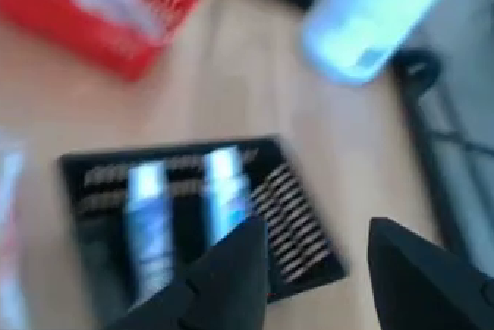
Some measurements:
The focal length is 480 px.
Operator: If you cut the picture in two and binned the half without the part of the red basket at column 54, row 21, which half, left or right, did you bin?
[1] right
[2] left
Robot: 1
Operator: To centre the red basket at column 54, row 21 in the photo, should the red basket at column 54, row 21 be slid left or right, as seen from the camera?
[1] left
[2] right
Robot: 2
